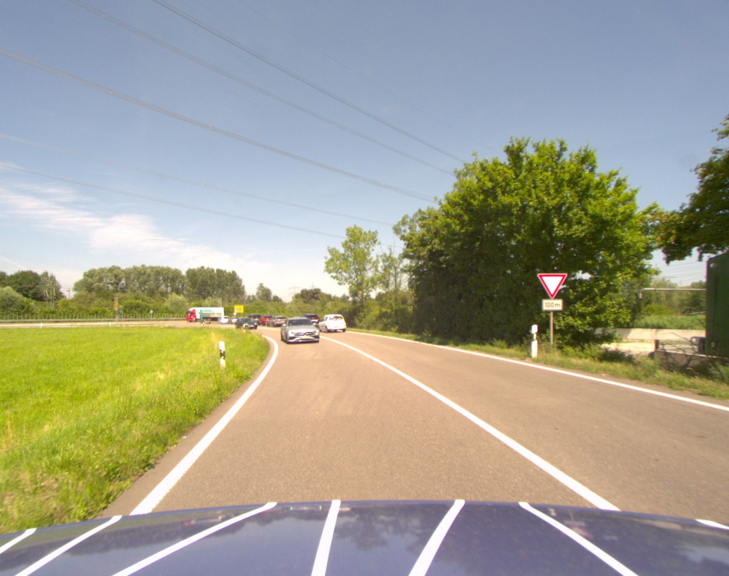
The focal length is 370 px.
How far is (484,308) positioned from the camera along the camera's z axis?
56.0 ft

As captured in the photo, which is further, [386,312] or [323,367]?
[386,312]

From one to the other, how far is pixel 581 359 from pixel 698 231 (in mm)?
4877

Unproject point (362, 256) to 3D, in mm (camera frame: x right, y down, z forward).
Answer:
(-291, -2960, 35538)

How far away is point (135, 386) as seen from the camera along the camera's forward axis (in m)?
13.0

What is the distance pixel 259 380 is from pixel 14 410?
762cm

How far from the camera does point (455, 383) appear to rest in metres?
8.36

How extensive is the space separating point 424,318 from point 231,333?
2052cm

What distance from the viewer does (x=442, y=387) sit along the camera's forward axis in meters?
7.93

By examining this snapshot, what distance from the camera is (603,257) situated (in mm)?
12836

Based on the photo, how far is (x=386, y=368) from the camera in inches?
429

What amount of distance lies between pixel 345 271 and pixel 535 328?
2280cm

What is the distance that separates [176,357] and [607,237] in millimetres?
22259

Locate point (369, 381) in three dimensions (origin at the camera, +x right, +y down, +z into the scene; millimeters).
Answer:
(109, 2318, 8921)

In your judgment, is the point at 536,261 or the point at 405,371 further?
the point at 536,261

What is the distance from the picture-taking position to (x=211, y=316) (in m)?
76.3

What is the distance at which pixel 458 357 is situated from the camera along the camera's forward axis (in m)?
12.7

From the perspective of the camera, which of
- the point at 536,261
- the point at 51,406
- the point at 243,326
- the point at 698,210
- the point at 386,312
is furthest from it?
the point at 243,326

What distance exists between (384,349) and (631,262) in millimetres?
9397

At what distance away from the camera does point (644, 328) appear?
133ft

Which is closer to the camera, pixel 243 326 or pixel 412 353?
pixel 412 353

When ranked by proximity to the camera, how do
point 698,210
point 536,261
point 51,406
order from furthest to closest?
point 536,261, point 51,406, point 698,210

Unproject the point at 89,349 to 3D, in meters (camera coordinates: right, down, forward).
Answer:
(-20.35, 4.52, 25.26)
